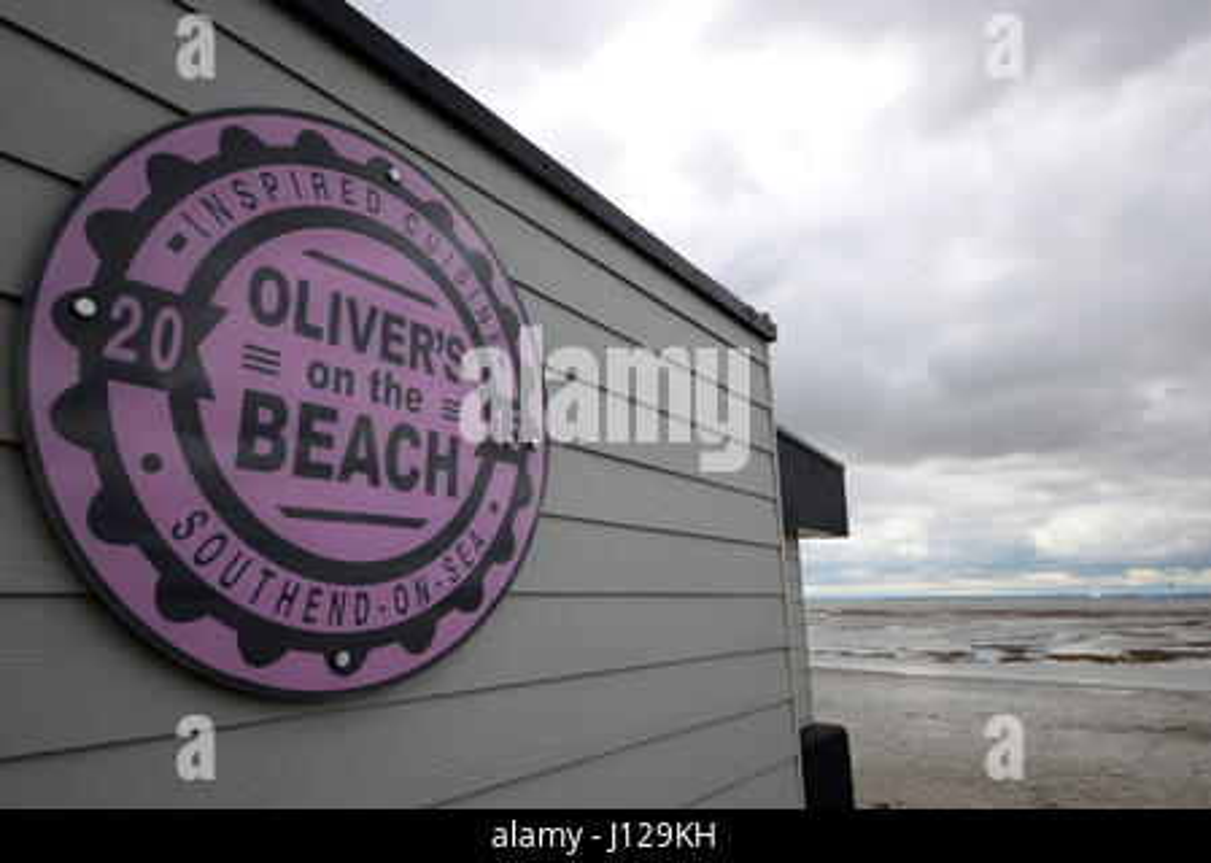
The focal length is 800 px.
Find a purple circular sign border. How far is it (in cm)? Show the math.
Position in the image: (136, 546)
Opposite edges: (136, 141), (389, 680)
Size in pixels = sqrt((389 - 136)^2 + (680 - 141)^2) = 595 px
Real size ≈ 77.0 cm
Distance = focal length * real size / size in pixels = 800 * 77.0 / 595 = 103.5 cm
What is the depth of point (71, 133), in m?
1.15
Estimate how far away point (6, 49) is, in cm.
110.0
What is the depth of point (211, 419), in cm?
120.7
